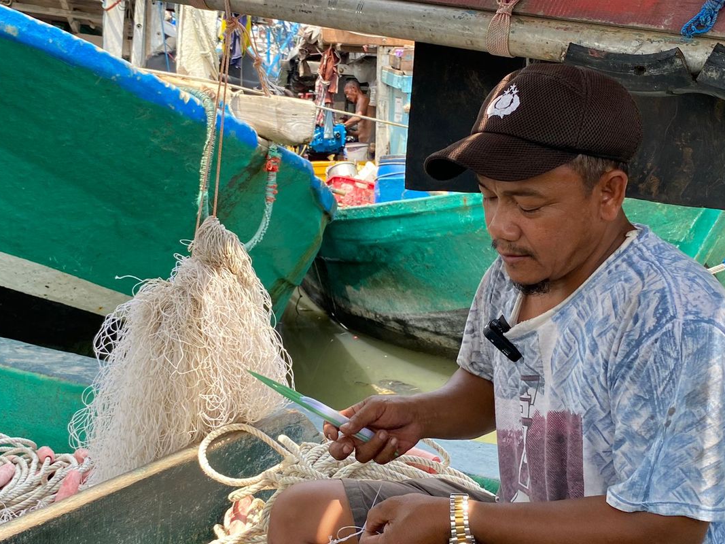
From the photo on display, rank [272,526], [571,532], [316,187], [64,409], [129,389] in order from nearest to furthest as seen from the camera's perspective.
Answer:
1. [571,532]
2. [272,526]
3. [129,389]
4. [64,409]
5. [316,187]

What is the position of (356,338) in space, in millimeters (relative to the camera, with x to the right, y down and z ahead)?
(-58, 635, 7412)

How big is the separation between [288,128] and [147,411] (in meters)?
2.29

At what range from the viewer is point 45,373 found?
3014mm

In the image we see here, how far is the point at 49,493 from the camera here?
8.34ft

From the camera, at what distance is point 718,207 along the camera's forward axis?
181 centimetres

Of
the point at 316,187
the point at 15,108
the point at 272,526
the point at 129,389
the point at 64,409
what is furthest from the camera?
the point at 316,187

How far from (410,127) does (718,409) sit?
1.31 m

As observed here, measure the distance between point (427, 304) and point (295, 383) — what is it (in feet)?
4.29

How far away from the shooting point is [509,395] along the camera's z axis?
1519 mm

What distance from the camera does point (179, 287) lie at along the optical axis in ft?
7.41

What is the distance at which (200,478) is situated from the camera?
7.41 ft

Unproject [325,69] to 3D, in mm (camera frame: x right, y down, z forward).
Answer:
(-615, -3392, 13115)

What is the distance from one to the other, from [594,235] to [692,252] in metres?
4.62

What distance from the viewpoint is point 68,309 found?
483 centimetres

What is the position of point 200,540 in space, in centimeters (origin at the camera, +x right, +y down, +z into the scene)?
(-47, 79, 229)

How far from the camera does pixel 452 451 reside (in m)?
2.67

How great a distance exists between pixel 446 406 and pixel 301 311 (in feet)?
22.2

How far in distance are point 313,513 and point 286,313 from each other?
6.44m

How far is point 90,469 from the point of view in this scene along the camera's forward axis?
8.36 ft

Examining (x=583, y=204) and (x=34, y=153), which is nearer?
(x=583, y=204)

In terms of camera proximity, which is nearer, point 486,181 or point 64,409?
point 486,181
